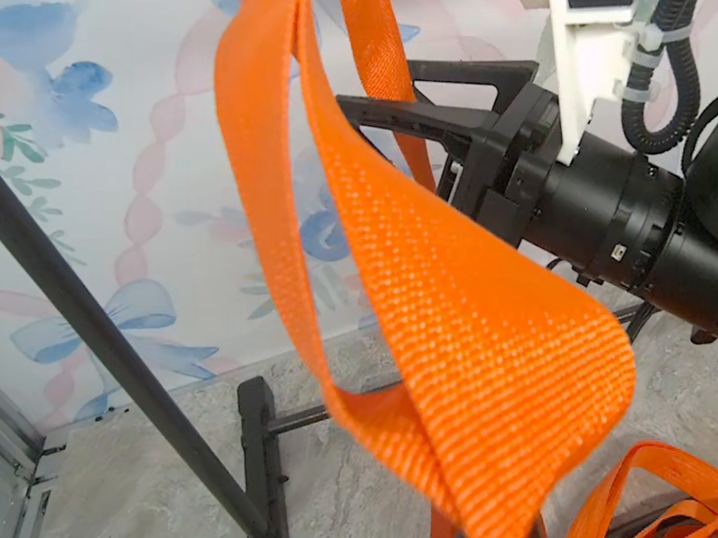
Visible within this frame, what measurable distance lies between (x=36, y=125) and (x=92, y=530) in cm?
32.7

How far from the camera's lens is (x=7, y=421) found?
0.702 m

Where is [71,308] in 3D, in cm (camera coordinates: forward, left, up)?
(36.0, 14.1, -1.5)

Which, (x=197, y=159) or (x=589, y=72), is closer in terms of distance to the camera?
(x=589, y=72)

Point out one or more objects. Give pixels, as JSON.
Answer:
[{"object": "orange strap", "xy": [396, 251]}]

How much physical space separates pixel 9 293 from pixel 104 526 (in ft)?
0.685

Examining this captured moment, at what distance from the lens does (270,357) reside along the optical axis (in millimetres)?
723

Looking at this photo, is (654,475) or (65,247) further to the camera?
(65,247)

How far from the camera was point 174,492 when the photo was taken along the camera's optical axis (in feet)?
2.050

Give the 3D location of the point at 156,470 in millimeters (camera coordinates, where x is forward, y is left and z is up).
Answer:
(647, 175, -169)

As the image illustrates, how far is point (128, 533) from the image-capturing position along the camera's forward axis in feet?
2.002

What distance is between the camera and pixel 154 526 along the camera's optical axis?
1.995 feet

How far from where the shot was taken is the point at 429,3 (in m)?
0.509

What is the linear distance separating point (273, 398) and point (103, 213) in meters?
0.225

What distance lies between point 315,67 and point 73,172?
0.490m

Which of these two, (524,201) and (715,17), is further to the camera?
(715,17)

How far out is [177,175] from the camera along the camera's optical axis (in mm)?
580

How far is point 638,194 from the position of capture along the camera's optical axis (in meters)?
0.236
